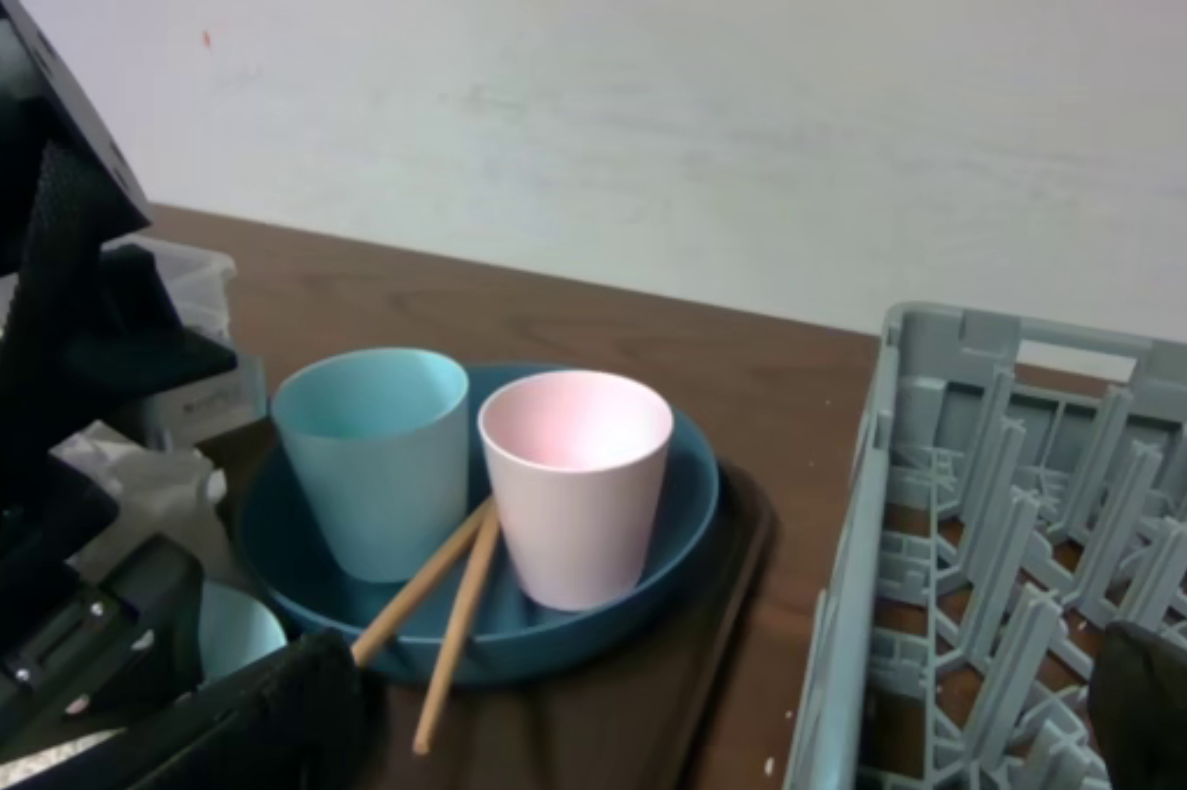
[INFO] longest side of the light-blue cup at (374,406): 10 cm
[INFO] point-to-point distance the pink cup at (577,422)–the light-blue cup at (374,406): 9 cm
